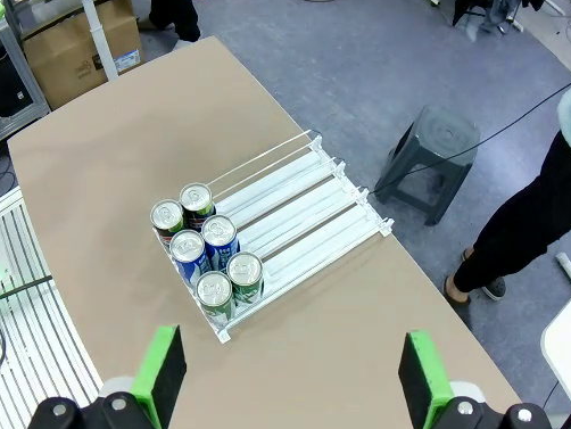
Give an estimate of the distance between the point at (237, 162) and the point at (509, 354). Use m. Format: JSON
Answer: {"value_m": 1.523}
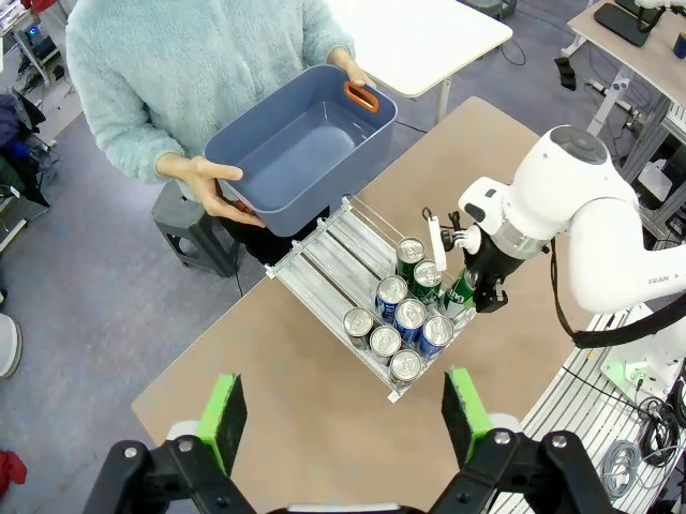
Give an estimate of the distance between the point at (509, 62) and the point at (114, 241). Use m. Format: JSON
Answer: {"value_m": 2.847}
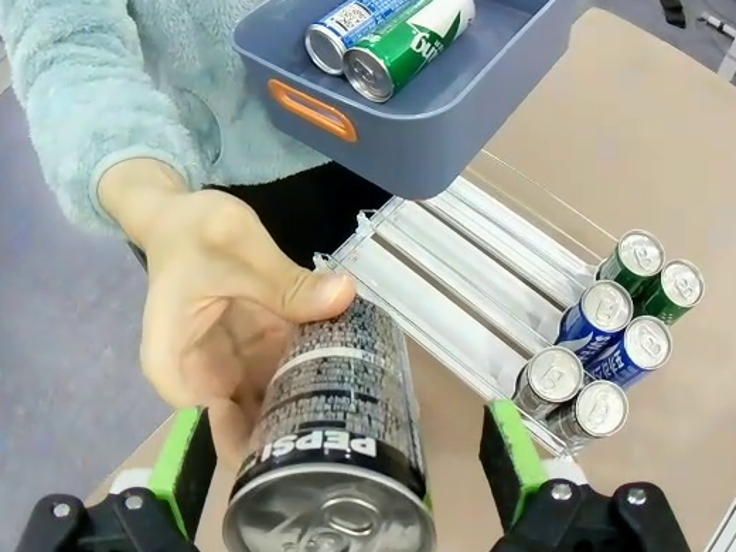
Give an estimate of the distance between the point at (530, 81) and the point at (184, 358). Use m. Format: JSON
Answer: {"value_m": 0.330}
